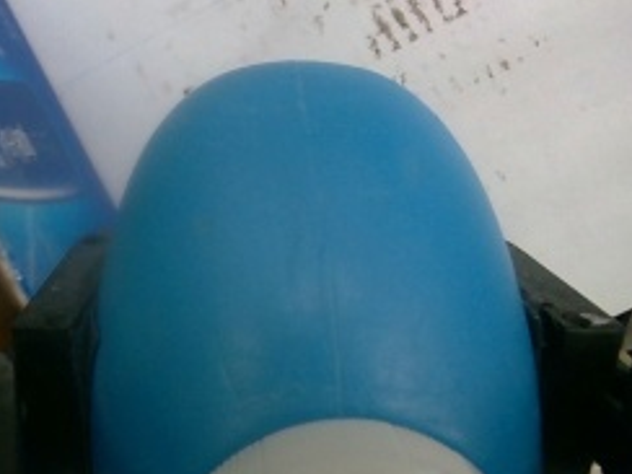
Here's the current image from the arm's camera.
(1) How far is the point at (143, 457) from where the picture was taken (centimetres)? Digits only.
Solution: 6.7
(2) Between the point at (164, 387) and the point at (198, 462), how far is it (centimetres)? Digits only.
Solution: 1.0
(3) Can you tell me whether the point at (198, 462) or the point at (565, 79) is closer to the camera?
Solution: point at (198, 462)
